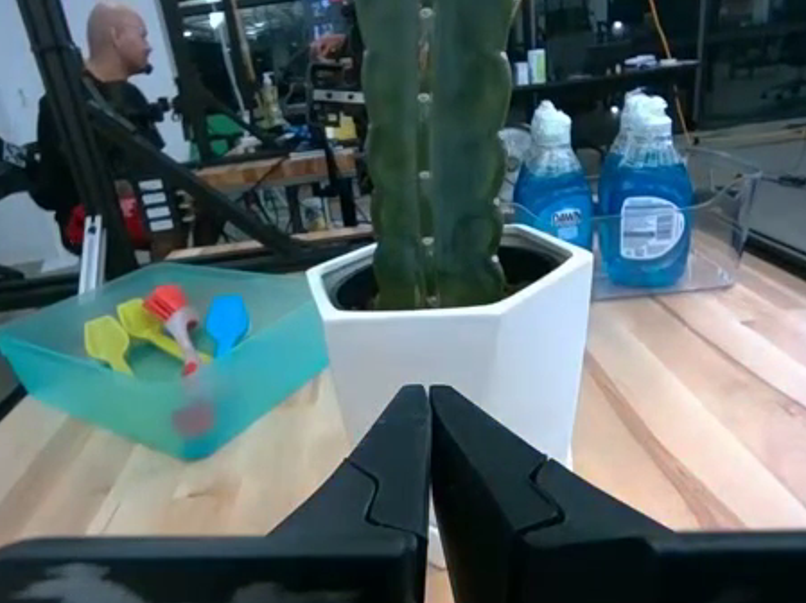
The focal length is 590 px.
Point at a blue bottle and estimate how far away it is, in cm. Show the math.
Location: (551, 189)
Edges: (520, 172), (585, 175)
Size in the image = √((585 - 520)² + (175 - 172)²) = 65 px
Physical size ≈ 6.0 cm
Depth = focal length × physical size / size in the image = 590 × 6.0 / 65 = 54.5 cm
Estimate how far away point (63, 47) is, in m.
0.648
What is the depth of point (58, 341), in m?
0.546
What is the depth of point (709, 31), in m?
4.539
